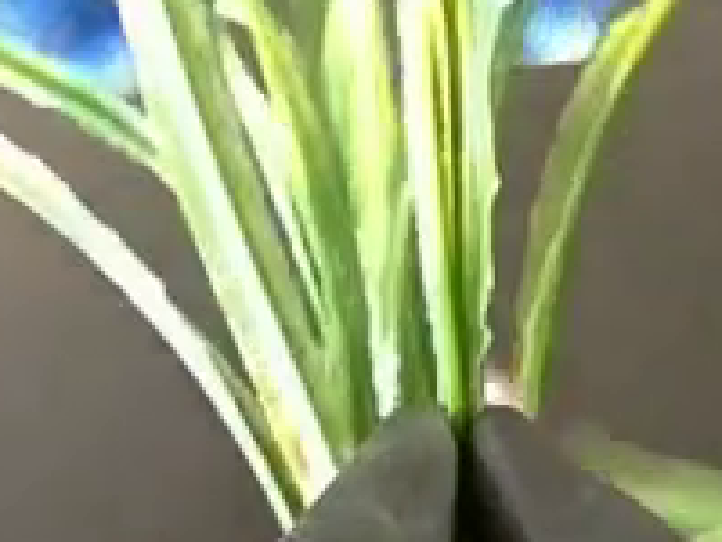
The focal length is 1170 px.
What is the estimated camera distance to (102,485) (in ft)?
0.77

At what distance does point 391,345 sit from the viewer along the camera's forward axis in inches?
4.64

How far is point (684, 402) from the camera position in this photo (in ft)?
0.81

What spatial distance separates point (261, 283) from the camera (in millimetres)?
119

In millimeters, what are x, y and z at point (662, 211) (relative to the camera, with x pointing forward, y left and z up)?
(268, -69, 14)

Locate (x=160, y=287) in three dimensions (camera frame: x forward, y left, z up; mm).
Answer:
(246, 42, -3)

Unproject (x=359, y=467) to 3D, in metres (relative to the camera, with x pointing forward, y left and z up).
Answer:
(0.088, 0.000, -0.015)

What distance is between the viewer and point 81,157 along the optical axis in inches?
10.49

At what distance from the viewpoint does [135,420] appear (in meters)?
0.24

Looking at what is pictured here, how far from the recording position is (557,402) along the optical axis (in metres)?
0.25

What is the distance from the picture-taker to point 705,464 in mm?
242

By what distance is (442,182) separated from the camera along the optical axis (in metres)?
0.12
